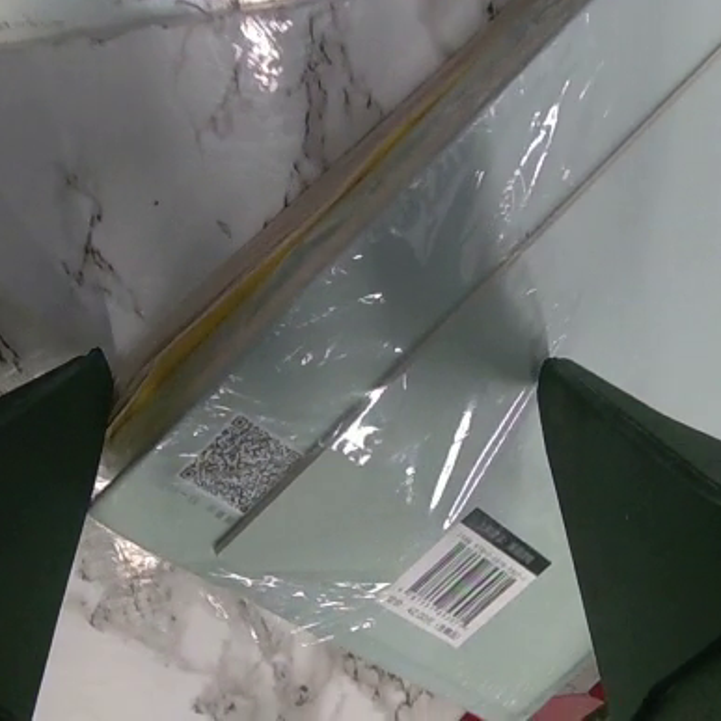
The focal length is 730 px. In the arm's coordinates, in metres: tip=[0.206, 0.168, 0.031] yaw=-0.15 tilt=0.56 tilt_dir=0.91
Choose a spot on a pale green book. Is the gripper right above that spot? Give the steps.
Pale green book: at (593, 256)
Spot straight below the gripper: (323, 375)
Error right in the picture ~ 0.054 m
Error up in the picture ~ 0.024 m
Picture right, in the arm's axes = (cos(yaw), sin(yaw)) = (cos(-0.15), sin(-0.15)) = (0.989, -0.149)
Picture up, in the arm's axes = (-sin(yaw), cos(yaw)) = (0.149, 0.989)
Move = error right * picture right + error up * picture up = 0.054 * (0.989, -0.149) + 0.024 * (0.149, 0.989) = (0.057, 0.016) m
Goal = tip + move = (0.206, 0.168) + (0.057, 0.016) = (0.263, 0.184) m
Distance to move = sqrt(0.057**2 + 0.016**2) = 0.059 m
Lined up (within 0.02 m)? 0.059 >= 0.02, so no
